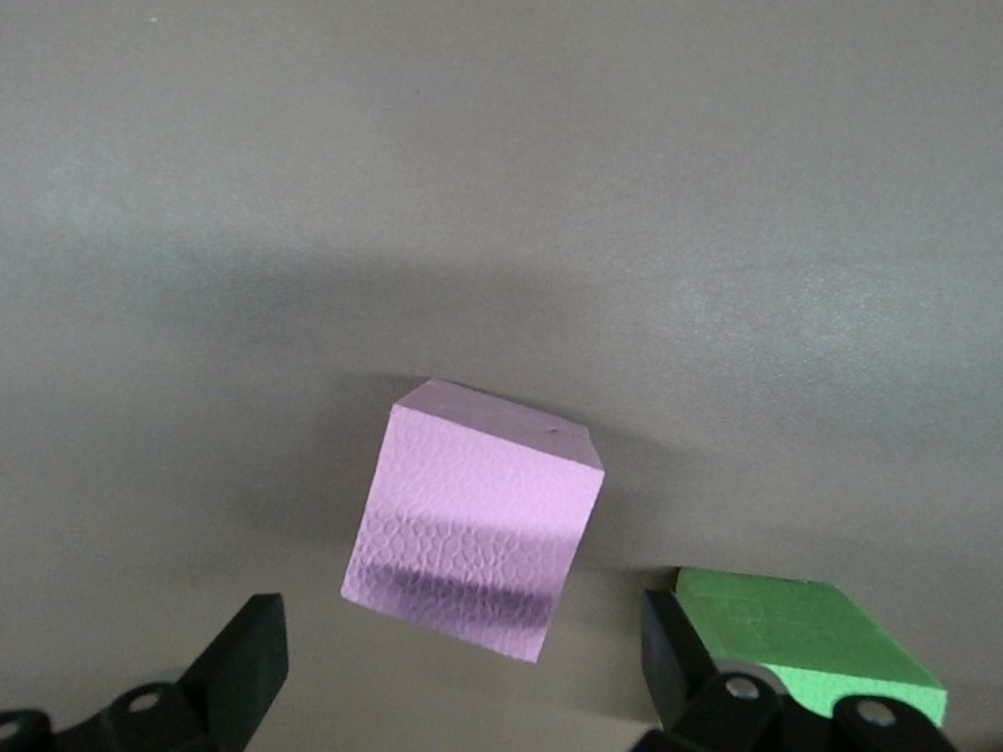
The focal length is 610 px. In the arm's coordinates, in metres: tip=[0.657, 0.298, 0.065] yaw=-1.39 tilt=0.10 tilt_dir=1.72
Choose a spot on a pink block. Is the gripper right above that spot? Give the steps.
Pink block: at (486, 484)
Spot straight below the gripper: (467, 590)
Gap right in the image ~ 0.006 m
Gap up in the image ~ 0.031 m
Image right, in the arm's axes = (cos(yaw), sin(yaw)) = (cos(-1.39), sin(-1.39)) = (0.180, -0.984)
Image up, in the arm's axes = (-sin(yaw), cos(yaw)) = (0.984, 0.180)
Move = gap right * image right + gap up * image up = 0.006 * (0.180, -0.984) + 0.031 * (0.984, 0.180) = (0.032, 0.000) m
Goal = tip + move = (0.657, 0.298) + (0.032, 0.000) = (0.689, 0.298) m
Distance to move = sqrt(0.032**2 + 0.000**2) = 0.032 m
Lined up (within 0.02 m)? 0.032 >= 0.02, so no
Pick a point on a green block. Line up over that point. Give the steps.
Green block: at (803, 630)
Spot straight below the gripper: (467, 590)
Gap right in the image ~ 0.102 m
Gap up in the image ~ -0.025 m
Image right, in the arm's axes = (cos(yaw), sin(yaw)) = (cos(-1.39), sin(-1.39)) = (0.180, -0.984)
Image up, in the arm's axes = (-sin(yaw), cos(yaw)) = (0.984, 0.180)
Move = gap right * image right + gap up * image up = 0.102 * (0.180, -0.984) + (-0.025) * (0.984, 0.180) = (-0.006, -0.105) m
Goal = tip + move = (0.657, 0.298) + (-0.006, -0.105) = (0.651, 0.193) m
Distance to move = sqrt((-0.006)**2 + (-0.105)**2) = 0.105 m
Lined up before moving (within 0.02 m)? 0.105 >= 0.02, so no
